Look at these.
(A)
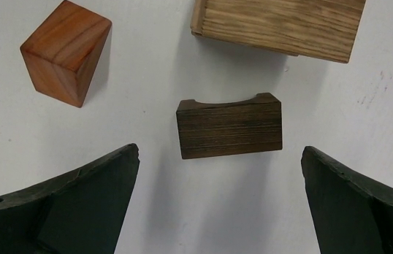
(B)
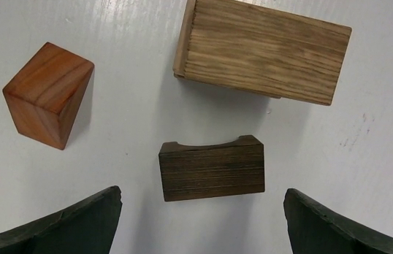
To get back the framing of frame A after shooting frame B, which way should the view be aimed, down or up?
down
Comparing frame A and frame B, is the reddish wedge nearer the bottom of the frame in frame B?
yes
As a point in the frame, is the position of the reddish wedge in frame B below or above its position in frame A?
below
